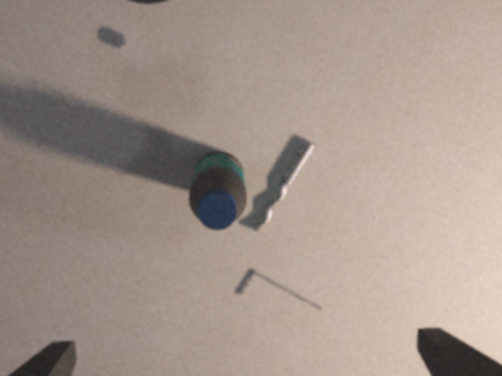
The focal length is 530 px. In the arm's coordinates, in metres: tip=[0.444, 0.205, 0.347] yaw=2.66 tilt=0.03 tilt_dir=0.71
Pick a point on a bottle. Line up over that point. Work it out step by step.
Bottle: at (217, 190)
Spot straight below the gripper: (230, 117)
Offset right in the image ≈ -0.012 m
Offset up in the image ≈ -0.042 m
Image right, in the arm's axes = (cos(yaw), sin(yaw)) = (cos(2.66), sin(2.66)) = (-0.886, 0.463)
Image up, in the arm's axes = (-sin(yaw), cos(yaw)) = (-0.463, -0.886)
Move = offset right · image right + offset up · image up = -0.012 · (-0.886, 0.463) + (-0.042) · (-0.463, -0.886) = (0.030, 0.032) m
Target = tip + move = (0.444, 0.205) + (0.030, 0.032) = (0.474, 0.237) m
Distance to move = √(0.030² + 0.032²) = 0.044 m
Already lined up (within 0.02 m)? 0.044 ≥ 0.02, so no
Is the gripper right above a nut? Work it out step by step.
Nut: at (113, 36)
Spot straight below the gripper: (230, 117)
Offset right in the image ≈ -0.104 m
Offset up in the image ≈ 0.076 m
Image right, in the arm's axes = (cos(yaw), sin(yaw)) = (cos(2.66), sin(2.66)) = (-0.886, 0.463)
Image up, in the arm's axes = (-sin(yaw), cos(yaw)) = (-0.463, -0.886)
Move = offset right · image right + offset up · image up = -0.104 · (-0.886, 0.463) + 0.076 · (-0.463, -0.886) = (0.057, -0.115) m
Target = tip + move = (0.444, 0.205) + (0.057, -0.115) = (0.501, 0.090) m
Distance to move = √(0.057² + (-0.115)²) = 0.128 m
Lined up (within 0.02 m)? 0.128 ≥ 0.02, so no
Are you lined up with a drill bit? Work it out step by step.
Drill bit: at (286, 182)
Spot straight below the gripper: (230, 117)
Offset right in the image ≈ 0.053 m
Offset up in the image ≈ -0.064 m
Image right, in the arm's axes = (cos(yaw), sin(yaw)) = (cos(2.66), sin(2.66)) = (-0.886, 0.463)
Image up, in the arm's axes = (-sin(yaw), cos(yaw)) = (-0.463, -0.886)
Move = offset right · image right + offset up · image up = 0.053 · (-0.886, 0.463) + (-0.064) · (-0.463, -0.886) = (-0.017, 0.081) m
Target = tip + move = (0.444, 0.205) + (-0.017, 0.081) = (0.427, 0.286) m
Distance to move = √((-0.017)² + 0.081²) = 0.083 m
Lined up (within 0.02 m)? 0.083 ≥ 0.02, so no
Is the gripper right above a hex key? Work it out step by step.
Hex key: at (279, 286)
Spot straight below the gripper: (230, 117)
Offset right in the image ≈ 0.047 m
Offset up in the image ≈ -0.178 m
Image right, in the arm's axes = (cos(yaw), sin(yaw)) = (cos(2.66), sin(2.66)) = (-0.886, 0.463)
Image up, in the arm's axes = (-sin(yaw), cos(yaw)) = (-0.463, -0.886)
Move = offset right · image right + offset up · image up = 0.047 · (-0.886, 0.463) + (-0.178) · (-0.463, -0.886) = (0.041, 0.179) m
Target = tip + move = (0.444, 0.205) + (0.041, 0.179) = (0.485, 0.384) m
Distance to move = √(0.041² + 0.179²) = 0.184 m
Lined up (within 0.02 m)? 0.184 ≥ 0.02, so no
